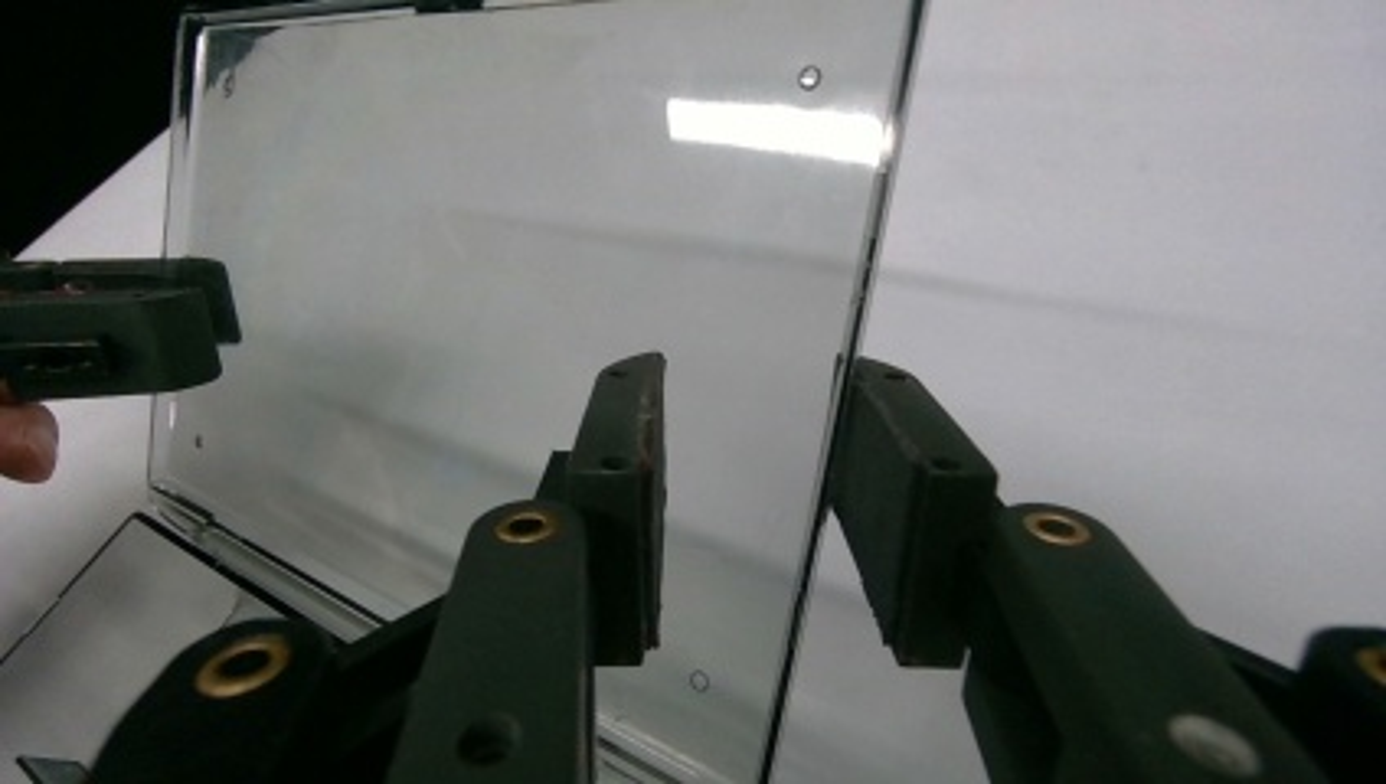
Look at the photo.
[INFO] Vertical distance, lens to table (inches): 6.3
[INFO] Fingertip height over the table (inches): 2.7
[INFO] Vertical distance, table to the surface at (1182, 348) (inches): 0.0
